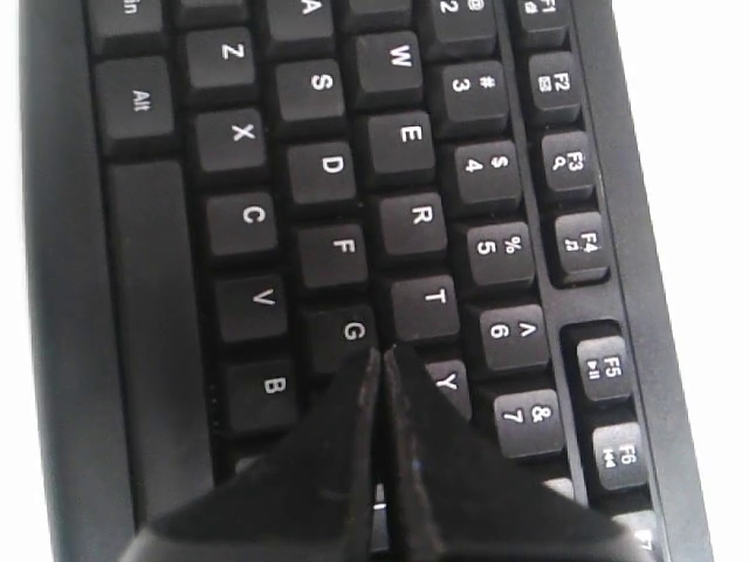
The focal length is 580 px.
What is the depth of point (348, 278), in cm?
12.8
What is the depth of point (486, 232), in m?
0.131
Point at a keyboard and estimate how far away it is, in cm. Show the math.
Location: (276, 187)
Edges: (31, 281), (660, 281)
Span in the image = 660 − 31 = 629 px
Actual span ≈ 14.3 cm
Depth = focal length × actual span / span in the image = 580 × 14.3 / 629 = 13.2 cm
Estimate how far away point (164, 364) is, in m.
0.124
